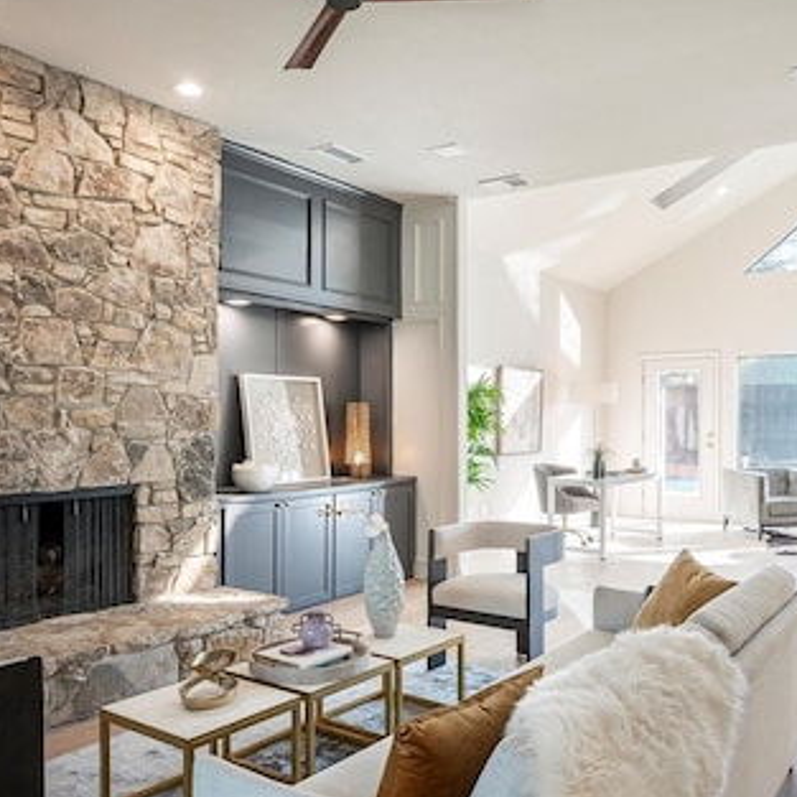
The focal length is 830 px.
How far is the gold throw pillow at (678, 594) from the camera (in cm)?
282.6
